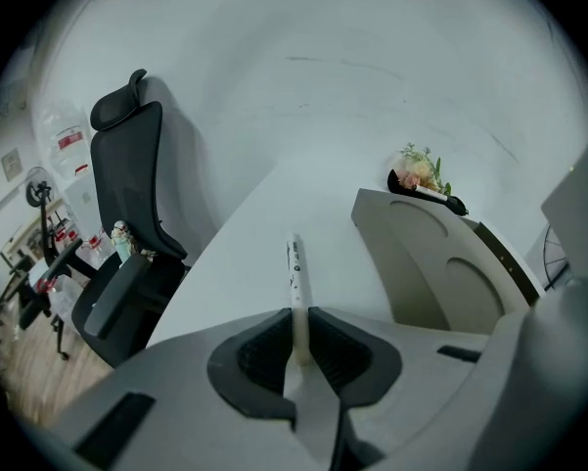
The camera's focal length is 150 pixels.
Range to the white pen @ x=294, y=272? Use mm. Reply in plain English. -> The white pen @ x=294, y=272 lies at roughly 137 millimetres from the camera.
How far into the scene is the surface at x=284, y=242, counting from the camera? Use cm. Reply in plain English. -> The surface at x=284, y=242 has a depth from the camera of 18.3 centimetres.
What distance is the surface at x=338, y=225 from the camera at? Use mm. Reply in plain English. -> The distance between the lens and the surface at x=338, y=225 is 216 millimetres.
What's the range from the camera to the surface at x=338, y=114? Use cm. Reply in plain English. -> In this image, the depth of the surface at x=338, y=114 is roughly 32.4 centimetres.
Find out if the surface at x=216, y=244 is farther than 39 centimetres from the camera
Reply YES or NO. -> NO
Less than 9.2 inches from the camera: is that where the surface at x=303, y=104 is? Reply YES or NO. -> NO
